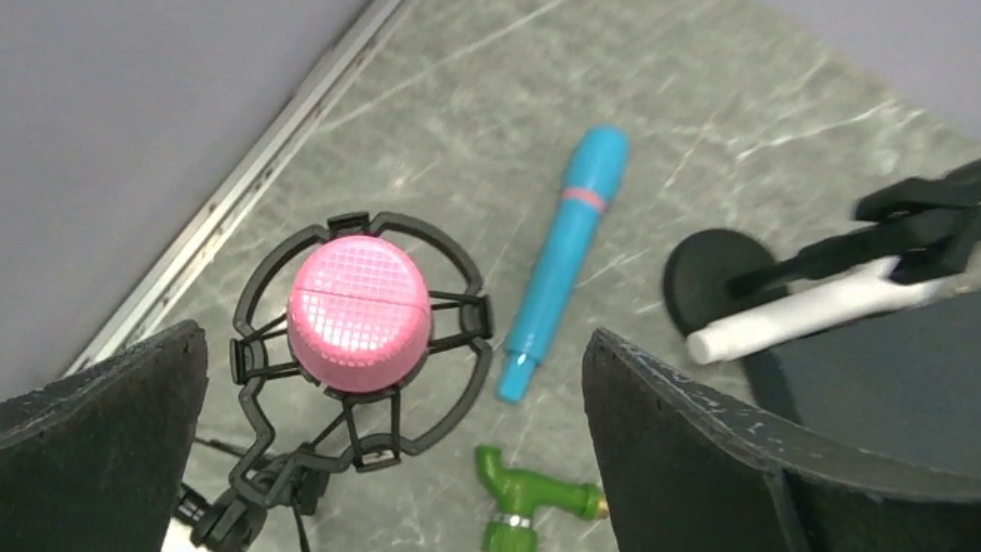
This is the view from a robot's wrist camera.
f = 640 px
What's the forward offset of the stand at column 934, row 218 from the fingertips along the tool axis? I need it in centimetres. about 14.0 centimetres
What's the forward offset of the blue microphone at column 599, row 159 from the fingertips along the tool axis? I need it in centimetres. about 31.4 centimetres
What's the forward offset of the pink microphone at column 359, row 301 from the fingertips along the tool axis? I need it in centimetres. about 1.8 centimetres
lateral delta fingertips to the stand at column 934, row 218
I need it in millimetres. right 264 millimetres
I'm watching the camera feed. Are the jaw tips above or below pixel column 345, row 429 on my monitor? above
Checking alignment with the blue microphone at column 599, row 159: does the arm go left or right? right
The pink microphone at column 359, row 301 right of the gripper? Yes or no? no
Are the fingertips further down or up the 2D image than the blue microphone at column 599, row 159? down
